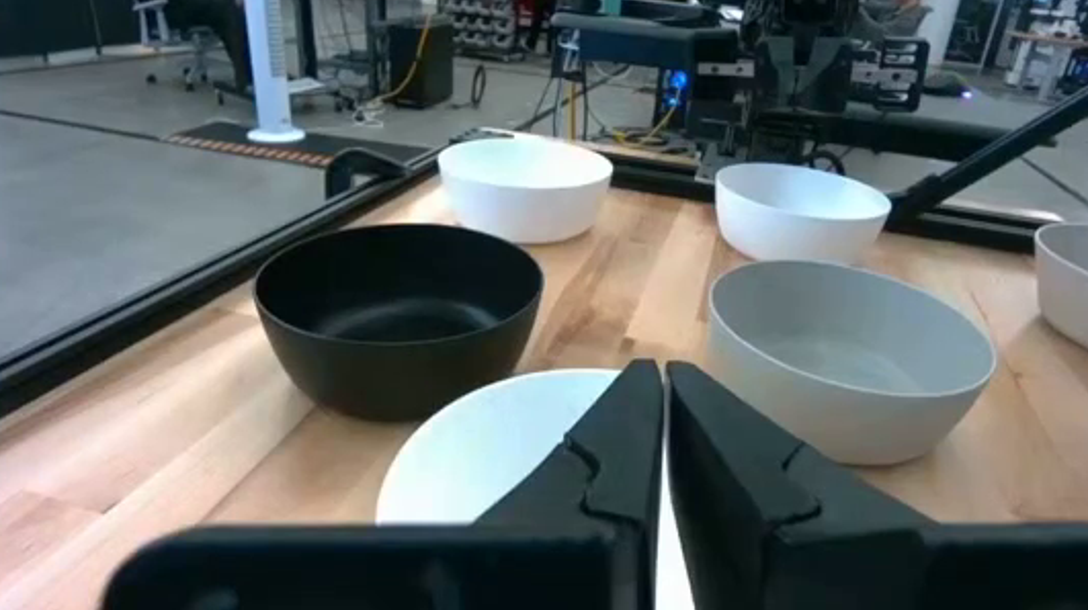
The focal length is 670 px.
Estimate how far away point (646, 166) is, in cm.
80.9
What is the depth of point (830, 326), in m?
0.489
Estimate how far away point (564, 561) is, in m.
0.035
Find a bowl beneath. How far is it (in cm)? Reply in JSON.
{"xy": [845, 351], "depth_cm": 48.0}
